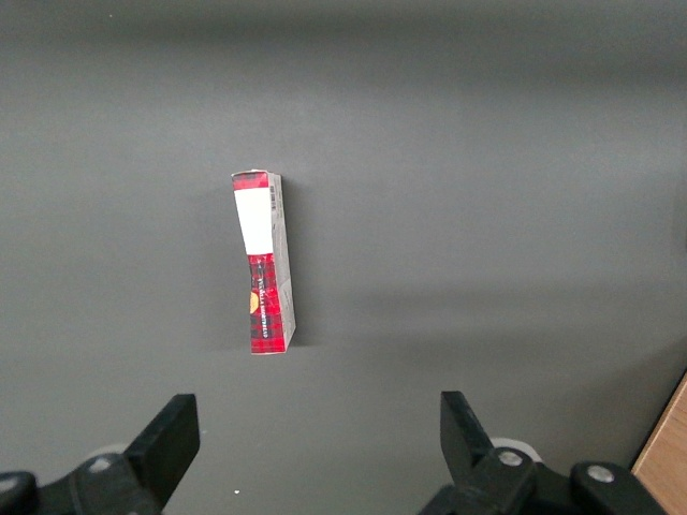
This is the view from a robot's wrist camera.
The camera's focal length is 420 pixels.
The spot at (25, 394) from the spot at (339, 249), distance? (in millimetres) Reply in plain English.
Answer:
About 479 millimetres.
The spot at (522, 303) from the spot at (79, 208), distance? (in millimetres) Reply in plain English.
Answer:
About 580 millimetres.
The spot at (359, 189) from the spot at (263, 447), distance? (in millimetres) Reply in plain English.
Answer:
About 386 millimetres.
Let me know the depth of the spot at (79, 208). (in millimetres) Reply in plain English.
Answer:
Close to 520 millimetres.
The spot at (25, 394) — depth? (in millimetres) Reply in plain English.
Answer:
Estimated at 571 millimetres.
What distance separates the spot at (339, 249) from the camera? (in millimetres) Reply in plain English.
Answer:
532 millimetres from the camera.
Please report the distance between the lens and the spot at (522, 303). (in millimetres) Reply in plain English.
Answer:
I'd say 547 millimetres.
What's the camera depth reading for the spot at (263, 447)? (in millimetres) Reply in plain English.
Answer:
Around 591 millimetres.
